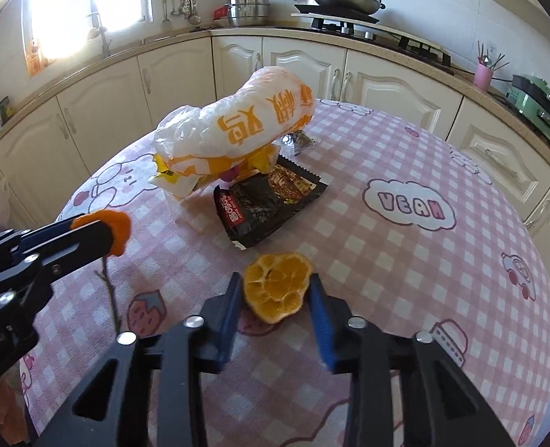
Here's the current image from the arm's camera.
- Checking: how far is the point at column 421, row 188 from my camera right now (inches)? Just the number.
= 7.4
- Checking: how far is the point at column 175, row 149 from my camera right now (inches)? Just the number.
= 4.6
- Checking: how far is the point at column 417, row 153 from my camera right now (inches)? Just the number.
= 8.9
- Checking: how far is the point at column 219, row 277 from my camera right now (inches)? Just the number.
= 5.1
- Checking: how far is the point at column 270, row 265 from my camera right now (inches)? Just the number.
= 4.8
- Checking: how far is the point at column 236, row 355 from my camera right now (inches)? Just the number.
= 4.0
